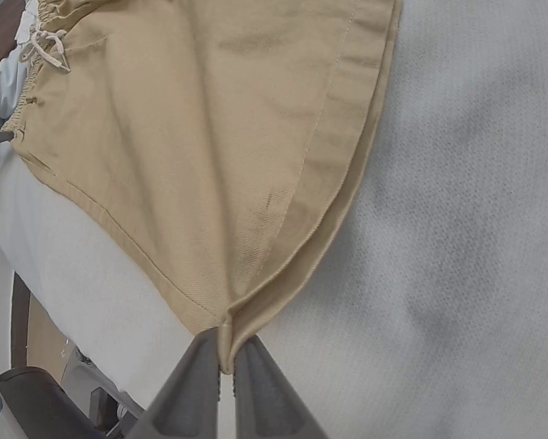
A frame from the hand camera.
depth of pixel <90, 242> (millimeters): 200
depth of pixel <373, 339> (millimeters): 126
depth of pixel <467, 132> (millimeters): 112
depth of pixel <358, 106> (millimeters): 124
